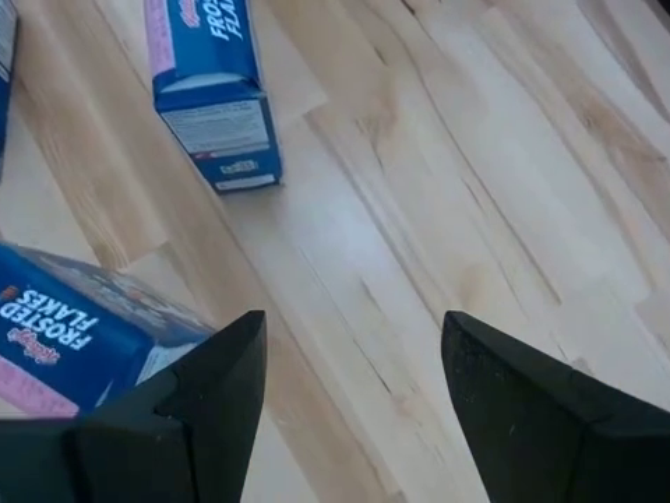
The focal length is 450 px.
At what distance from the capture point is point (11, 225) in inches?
10.53

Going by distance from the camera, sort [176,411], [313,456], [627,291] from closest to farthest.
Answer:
[176,411]
[313,456]
[627,291]

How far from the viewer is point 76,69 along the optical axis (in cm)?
28.6

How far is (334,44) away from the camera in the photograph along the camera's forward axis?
0.974ft

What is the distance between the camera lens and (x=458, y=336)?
9.6cm

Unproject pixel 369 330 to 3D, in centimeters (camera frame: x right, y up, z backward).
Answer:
(2.0, -4.7, -26.9)

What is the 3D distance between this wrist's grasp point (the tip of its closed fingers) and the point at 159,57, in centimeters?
12.1

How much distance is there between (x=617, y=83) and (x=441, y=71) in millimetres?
115

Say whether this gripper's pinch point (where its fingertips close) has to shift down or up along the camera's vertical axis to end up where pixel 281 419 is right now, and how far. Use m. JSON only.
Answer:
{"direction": "down", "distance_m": 0.078}

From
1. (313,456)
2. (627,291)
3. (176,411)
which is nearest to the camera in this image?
(176,411)

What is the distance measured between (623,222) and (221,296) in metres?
0.25

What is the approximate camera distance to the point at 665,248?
11.20 inches

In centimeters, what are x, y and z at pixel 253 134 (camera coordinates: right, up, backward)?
(-3.6, 5.1, -19.5)

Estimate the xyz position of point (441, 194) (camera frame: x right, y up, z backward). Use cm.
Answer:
(6.6, 3.5, -28.4)

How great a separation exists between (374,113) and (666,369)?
0.23 m

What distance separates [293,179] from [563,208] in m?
0.17

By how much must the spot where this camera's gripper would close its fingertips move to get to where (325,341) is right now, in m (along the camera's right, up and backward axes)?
(-0.011, -0.034, -0.157)

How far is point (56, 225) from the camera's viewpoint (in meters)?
0.27

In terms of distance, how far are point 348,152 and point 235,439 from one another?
230mm

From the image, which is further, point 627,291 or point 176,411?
point 627,291

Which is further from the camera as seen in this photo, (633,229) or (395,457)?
(633,229)

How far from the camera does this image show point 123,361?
0.463ft

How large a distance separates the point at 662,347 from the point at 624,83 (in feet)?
0.56

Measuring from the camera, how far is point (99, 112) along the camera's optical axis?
28.2 cm

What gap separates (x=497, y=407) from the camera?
3.18 inches

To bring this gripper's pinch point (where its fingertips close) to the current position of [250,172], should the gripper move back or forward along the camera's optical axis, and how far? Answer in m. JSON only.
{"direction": "forward", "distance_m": 0.133}

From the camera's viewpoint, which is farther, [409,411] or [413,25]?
[413,25]
